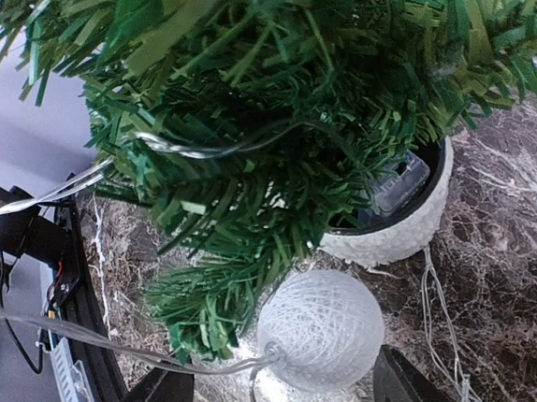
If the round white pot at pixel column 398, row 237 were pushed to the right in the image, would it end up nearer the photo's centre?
no
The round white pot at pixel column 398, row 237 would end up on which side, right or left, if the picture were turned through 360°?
right
